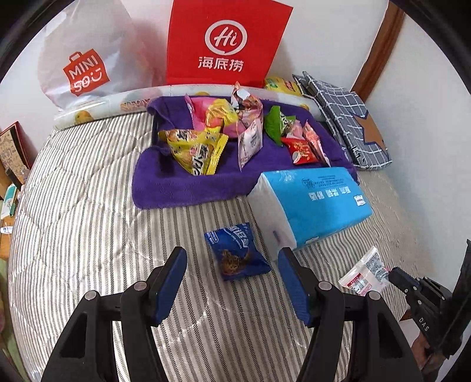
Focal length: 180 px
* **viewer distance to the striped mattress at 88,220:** 17.1 cm.
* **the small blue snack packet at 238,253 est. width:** 4.3 cm.
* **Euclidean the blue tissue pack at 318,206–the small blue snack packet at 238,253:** 9.6 cm.
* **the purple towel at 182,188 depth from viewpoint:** 18.8 cm.
